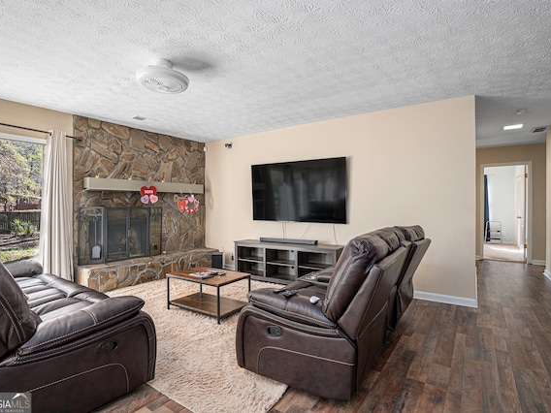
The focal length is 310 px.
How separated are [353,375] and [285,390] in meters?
0.49

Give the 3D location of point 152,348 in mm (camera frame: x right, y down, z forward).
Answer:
(-797, 925, 2021)

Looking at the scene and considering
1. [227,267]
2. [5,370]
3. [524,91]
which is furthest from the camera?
[227,267]

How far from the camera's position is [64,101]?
3.80 m

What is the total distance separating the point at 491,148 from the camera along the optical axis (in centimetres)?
649

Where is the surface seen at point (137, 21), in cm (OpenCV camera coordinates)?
(-96, -129, 216)

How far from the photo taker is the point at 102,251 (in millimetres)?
4586

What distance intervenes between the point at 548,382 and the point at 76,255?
5231mm

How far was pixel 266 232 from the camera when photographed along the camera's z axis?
5414 mm

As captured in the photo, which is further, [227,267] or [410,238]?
[227,267]

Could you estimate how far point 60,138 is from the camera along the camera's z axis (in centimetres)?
416

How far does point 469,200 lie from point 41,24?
4.33m

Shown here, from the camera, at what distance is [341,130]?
14.9 ft

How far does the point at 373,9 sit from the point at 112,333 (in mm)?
2569

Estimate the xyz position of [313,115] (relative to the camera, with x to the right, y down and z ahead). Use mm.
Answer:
(559, -1317, 4464)

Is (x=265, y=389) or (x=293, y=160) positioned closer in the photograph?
(x=265, y=389)

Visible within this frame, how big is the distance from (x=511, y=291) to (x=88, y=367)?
497cm

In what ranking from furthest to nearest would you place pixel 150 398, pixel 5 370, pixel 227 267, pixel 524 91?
pixel 227 267, pixel 524 91, pixel 150 398, pixel 5 370

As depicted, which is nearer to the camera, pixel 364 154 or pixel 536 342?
pixel 536 342

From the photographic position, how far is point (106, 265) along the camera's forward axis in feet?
14.5

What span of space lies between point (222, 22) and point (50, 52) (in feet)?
5.10

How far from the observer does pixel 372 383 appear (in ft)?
6.73

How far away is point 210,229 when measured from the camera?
245 inches
